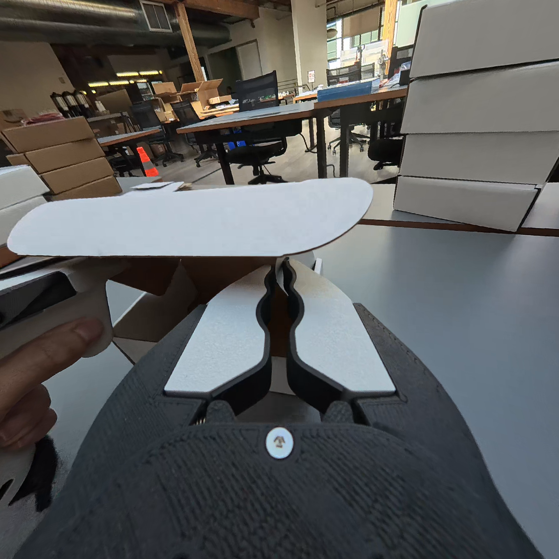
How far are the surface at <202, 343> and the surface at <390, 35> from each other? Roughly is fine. 664cm
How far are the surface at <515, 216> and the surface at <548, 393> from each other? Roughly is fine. 22cm
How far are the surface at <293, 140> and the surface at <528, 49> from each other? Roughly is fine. 539cm
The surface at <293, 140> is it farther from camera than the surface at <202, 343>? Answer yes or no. yes
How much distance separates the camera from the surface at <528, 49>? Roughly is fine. 21cm
